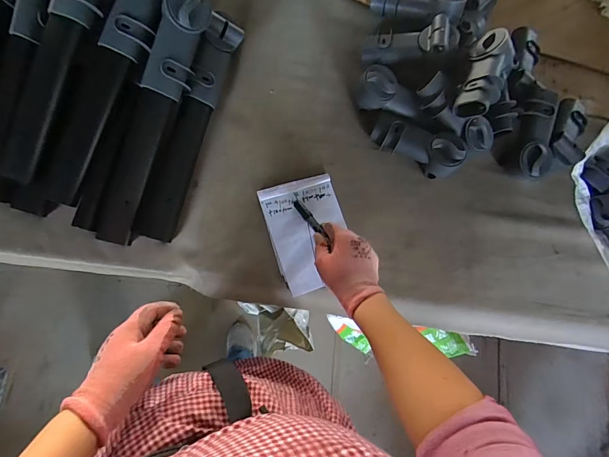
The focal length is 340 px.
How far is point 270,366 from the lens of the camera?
1.724ft

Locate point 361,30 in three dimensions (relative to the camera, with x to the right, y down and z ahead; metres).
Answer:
(0.105, -0.367, 0.624)

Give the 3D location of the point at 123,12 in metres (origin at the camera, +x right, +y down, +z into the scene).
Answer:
(-0.257, -0.306, 0.476)

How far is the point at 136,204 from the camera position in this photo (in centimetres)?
50.4

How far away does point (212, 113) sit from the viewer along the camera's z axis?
564 mm

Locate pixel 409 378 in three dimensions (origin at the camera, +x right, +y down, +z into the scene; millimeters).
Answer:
(116, 166, 373)

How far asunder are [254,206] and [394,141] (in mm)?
265

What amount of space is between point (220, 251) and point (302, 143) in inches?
9.11

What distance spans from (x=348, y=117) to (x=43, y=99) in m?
0.471

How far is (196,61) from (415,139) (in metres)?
0.397

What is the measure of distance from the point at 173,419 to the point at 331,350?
1.030 metres

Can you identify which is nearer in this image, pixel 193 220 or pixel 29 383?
pixel 193 220

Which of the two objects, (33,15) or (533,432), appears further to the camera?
(533,432)

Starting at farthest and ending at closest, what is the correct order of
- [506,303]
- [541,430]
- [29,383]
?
[541,430] → [29,383] → [506,303]

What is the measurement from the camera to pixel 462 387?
0.360 metres

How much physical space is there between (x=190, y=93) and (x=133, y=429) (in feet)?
1.494

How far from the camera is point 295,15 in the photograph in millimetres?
633

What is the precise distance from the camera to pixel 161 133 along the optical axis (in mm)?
516

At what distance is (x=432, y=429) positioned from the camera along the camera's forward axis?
34.9 cm

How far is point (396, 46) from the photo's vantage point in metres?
0.596

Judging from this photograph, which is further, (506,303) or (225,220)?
(506,303)

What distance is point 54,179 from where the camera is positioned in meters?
0.477

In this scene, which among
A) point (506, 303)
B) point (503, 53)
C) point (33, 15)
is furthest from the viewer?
point (506, 303)
